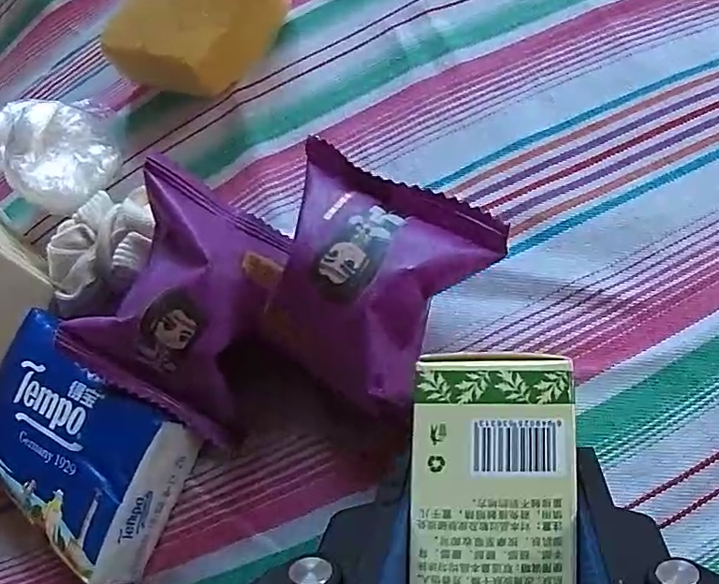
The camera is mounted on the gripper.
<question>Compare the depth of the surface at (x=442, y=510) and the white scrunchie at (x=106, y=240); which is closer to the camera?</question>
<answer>surface at (x=442, y=510)</answer>
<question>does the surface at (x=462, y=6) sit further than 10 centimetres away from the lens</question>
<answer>Yes</answer>
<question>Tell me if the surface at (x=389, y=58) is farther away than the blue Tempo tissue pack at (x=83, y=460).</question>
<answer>Yes</answer>
